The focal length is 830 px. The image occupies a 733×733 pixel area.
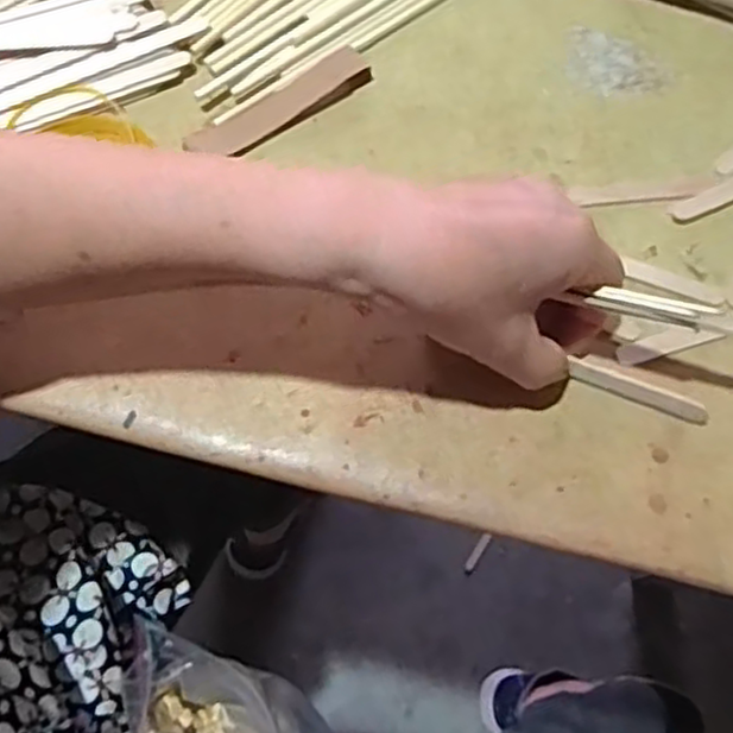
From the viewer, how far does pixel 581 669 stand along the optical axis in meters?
1.013

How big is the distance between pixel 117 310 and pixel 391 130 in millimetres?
161

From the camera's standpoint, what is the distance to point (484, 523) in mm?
343

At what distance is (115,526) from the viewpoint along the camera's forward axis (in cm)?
54.1

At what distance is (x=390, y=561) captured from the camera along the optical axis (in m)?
1.073

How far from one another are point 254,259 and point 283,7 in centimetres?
21.6

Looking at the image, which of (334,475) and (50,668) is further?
(50,668)

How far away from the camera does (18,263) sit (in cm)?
28.5

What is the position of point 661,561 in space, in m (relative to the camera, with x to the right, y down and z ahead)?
(0.118, 0.077, 0.337)

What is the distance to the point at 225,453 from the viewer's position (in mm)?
354

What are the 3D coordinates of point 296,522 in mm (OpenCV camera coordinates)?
(-86, 188, 1034)

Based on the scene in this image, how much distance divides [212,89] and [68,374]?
0.161 m

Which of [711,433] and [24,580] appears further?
[24,580]

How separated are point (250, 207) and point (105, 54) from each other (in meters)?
0.196

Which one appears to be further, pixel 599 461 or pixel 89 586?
pixel 89 586

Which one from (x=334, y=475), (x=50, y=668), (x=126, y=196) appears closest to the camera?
(x=126, y=196)

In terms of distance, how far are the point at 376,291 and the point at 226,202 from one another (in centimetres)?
5.9

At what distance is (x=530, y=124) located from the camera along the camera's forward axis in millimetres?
414

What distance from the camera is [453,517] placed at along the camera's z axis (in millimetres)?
344

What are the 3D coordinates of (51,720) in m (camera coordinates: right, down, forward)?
(-0.152, 0.169, 0.416)

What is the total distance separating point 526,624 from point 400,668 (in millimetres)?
163

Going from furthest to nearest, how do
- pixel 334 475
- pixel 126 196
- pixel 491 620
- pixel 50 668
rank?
pixel 491 620 → pixel 50 668 → pixel 334 475 → pixel 126 196

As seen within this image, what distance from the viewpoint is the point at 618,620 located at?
1035 millimetres
